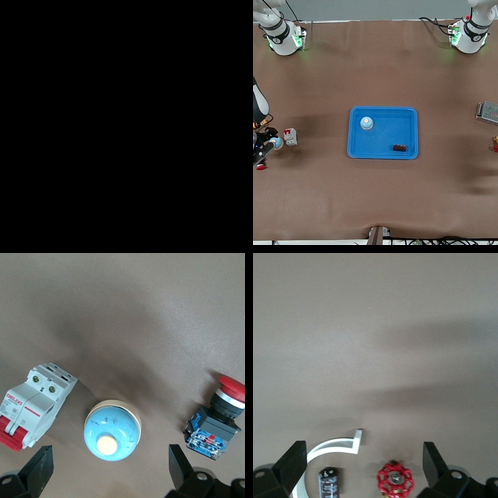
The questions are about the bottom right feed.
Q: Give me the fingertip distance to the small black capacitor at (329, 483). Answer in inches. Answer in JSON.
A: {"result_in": 6.4}
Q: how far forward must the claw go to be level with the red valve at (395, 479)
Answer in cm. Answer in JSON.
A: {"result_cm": 9.6}
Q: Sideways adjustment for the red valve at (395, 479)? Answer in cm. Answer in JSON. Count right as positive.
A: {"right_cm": 3.5}
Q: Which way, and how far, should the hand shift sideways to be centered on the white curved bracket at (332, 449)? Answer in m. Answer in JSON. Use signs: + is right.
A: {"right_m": -0.053}
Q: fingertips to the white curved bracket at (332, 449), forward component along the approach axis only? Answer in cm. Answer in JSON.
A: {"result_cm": 10.9}
